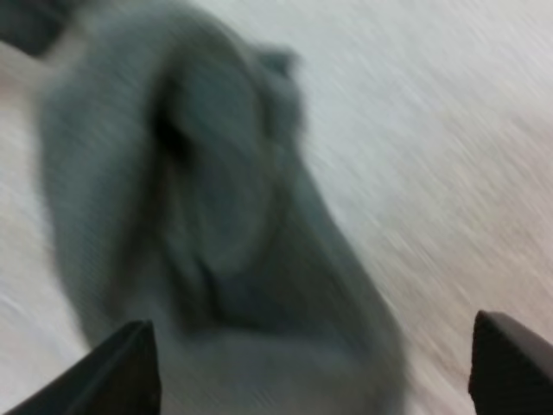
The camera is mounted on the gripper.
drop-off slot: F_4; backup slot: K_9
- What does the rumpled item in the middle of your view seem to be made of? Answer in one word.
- Fabric
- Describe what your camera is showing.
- A blurry close-up shows a crumpled, dark grey-green piece of fabric on a pale surface, with dark gripper parts at the bottom corners.
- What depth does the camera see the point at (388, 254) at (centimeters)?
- 27.3 cm
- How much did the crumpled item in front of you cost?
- I can't tell its price from a photo.
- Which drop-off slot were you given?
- The drop-off slot is F_4.
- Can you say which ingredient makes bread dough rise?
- Yeast, usually
